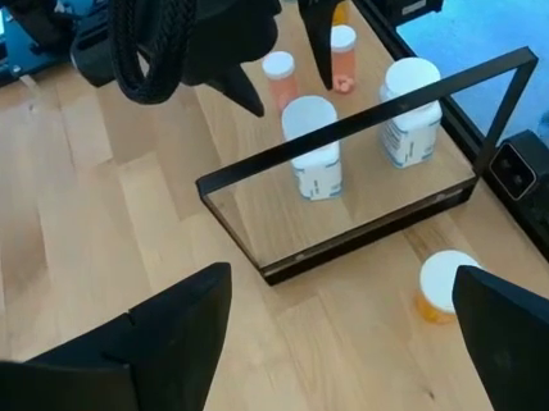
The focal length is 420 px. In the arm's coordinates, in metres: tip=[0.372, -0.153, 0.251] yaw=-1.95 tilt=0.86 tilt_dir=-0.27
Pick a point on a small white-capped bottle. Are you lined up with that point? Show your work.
Small white-capped bottle: pixel (409, 131)
Where the gripper would land if lowered straight down: (361, 392)
Offset right in the picture ≈ 0.049 m
Offset up in the picture ≈ 0.170 m
Picture right, in the arm's axes = (cos(yaw), sin(yaw)) = (cos(-1.95), sin(-1.95)) = (-0.370, -0.929)
Picture up, in the arm's axes = (-sin(yaw), cos(yaw)) = (0.929, -0.370)
Move = offset right · picture right + offset up · picture up = 0.049 · (-0.370, -0.929) + 0.170 · (0.929, -0.370) = (0.140, -0.108) m
Target = tip + move = (0.372, -0.153) + (0.140, -0.108) = (0.512, -0.261) m
Distance to move = √(0.140² + (-0.108)²) = 0.177 m
Lined up (within 0.02 m)? 0.177 ≥ 0.02, so no
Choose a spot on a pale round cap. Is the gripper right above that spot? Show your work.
Pale round cap: pixel (438, 273)
Where the gripper would land if lowered straight down: (361, 392)
Offset right in the picture ≈ 0.061 m
Offset up in the picture ≈ 0.072 m
Picture right, in the arm's axes = (cos(yaw), sin(yaw)) = (cos(-1.95), sin(-1.95)) = (-0.370, -0.929)
Picture up, in the arm's axes = (-sin(yaw), cos(yaw)) = (0.929, -0.370)
Move = offset right · picture right + offset up · picture up = 0.061 · (-0.370, -0.929) + 0.072 · (0.929, -0.370) = (0.044, -0.083) m
Target = tip + move = (0.372, -0.153) + (0.044, -0.083) = (0.416, -0.236) m
Distance to move = √(0.044² + (-0.083)²) = 0.094 m
Lined up (within 0.02 m)? 0.094 ≥ 0.02, so no
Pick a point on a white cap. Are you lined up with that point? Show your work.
White cap: pixel (278, 62)
Where the gripper would land if lowered straight down: (361, 392)
Offset right in the picture ≈ -0.051 m
Offset up in the picture ≈ 0.247 m
Picture right, in the arm's axes = (cos(yaw), sin(yaw)) = (cos(-1.95), sin(-1.95)) = (-0.370, -0.929)
Picture up, in the arm's axes = (-sin(yaw), cos(yaw)) = (0.929, -0.370)
Move = offset right · picture right + offset up · picture up = -0.051 · (-0.370, -0.929) + 0.247 · (0.929, -0.370) = (0.248, -0.044) m
Target = tip + move = (0.372, -0.153) + (0.248, -0.044) = (0.620, -0.197) m
Distance to move = √(0.248² + (-0.044)²) = 0.252 m
Lined up (within 0.02 m)? 0.252 ≥ 0.02, so no
